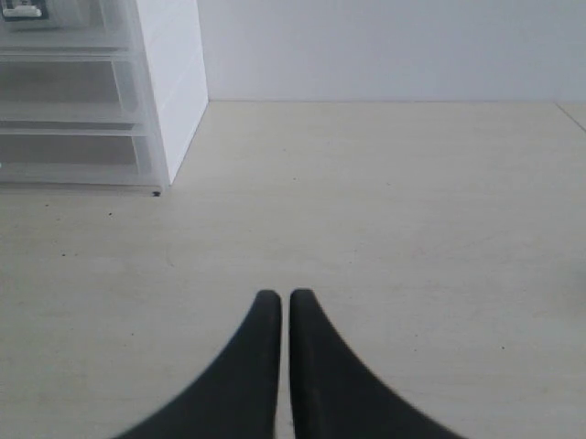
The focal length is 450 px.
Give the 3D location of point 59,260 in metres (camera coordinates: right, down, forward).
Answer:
(-0.202, 0.051, 0.396)

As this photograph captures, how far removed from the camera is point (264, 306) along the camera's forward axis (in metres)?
0.104

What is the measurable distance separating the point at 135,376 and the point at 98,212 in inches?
8.03

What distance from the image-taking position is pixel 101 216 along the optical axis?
44.7 cm

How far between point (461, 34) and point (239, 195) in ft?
1.257

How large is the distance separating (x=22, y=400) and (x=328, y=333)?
283 millimetres

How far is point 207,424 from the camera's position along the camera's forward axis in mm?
61

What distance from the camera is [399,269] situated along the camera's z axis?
384mm

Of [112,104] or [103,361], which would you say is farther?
[112,104]

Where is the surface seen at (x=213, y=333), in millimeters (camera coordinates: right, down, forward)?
(-57, 97, 330)

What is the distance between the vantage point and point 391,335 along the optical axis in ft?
1.079

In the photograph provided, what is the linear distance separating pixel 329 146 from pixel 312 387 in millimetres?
503

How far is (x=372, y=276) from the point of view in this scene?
1.238ft

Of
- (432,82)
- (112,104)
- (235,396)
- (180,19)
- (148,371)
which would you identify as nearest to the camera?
(235,396)

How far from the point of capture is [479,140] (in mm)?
577

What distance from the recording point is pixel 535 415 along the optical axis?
0.279 m

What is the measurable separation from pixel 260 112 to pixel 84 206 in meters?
0.284

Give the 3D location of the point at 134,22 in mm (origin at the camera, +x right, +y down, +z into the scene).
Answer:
(-135, -153, 389)

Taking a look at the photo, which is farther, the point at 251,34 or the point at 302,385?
the point at 251,34

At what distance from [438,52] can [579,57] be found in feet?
0.634

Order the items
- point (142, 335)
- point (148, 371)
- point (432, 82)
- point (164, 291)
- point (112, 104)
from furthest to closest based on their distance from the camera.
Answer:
point (432, 82) > point (112, 104) > point (164, 291) > point (142, 335) > point (148, 371)

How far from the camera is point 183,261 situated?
1.293 feet

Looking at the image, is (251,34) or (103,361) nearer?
(103,361)
